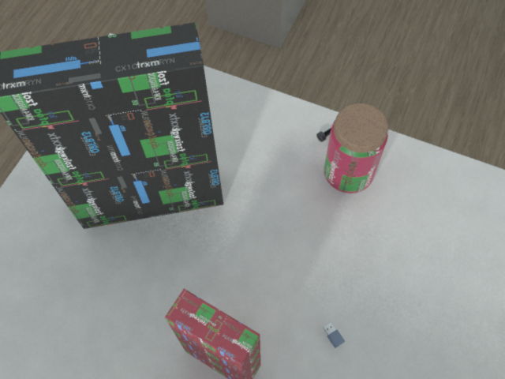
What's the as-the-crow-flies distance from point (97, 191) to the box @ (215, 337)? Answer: 26.6 cm
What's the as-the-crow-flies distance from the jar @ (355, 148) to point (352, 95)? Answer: 124.0 cm
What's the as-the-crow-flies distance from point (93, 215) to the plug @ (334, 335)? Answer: 35.7 cm
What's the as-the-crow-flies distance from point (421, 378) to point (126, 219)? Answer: 44.3 cm
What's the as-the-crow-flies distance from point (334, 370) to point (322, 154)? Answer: 31.3 cm
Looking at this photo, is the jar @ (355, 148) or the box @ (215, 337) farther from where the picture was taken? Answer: the jar
